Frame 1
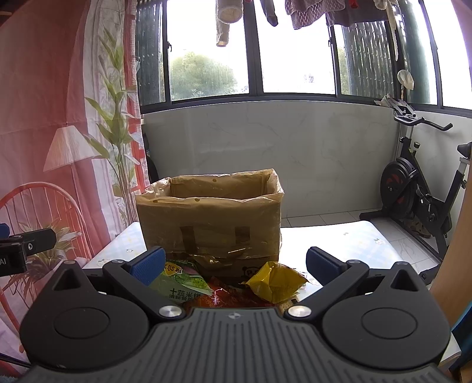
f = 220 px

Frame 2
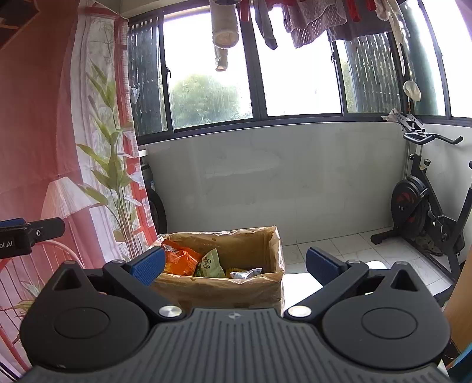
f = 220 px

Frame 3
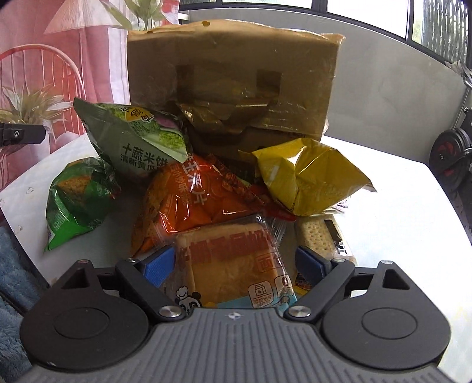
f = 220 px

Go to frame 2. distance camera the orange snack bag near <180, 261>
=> 0.441 meters from the camera.
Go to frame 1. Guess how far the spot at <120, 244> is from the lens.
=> Roughly 0.670 meters from the viewpoint.
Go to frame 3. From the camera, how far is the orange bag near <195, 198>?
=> I'd estimate 0.204 meters.
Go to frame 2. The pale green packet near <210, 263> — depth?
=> The pale green packet near <210, 263> sits about 0.483 meters away.
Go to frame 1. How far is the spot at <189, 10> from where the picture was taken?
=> Looks like 1.353 meters.
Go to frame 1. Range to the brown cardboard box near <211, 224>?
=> Around 0.411 meters.
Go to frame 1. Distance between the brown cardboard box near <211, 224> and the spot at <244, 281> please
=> roughly 0.154 meters
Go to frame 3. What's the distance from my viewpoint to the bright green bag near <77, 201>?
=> Its depth is about 0.200 meters.
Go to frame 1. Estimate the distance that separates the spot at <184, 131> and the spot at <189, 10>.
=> 1.114 meters
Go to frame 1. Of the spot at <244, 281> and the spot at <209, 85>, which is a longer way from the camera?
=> The spot at <209, 85> is the farther one.
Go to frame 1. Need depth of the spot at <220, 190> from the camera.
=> 0.575 meters or so.
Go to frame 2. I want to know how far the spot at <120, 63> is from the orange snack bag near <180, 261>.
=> roughly 0.899 meters
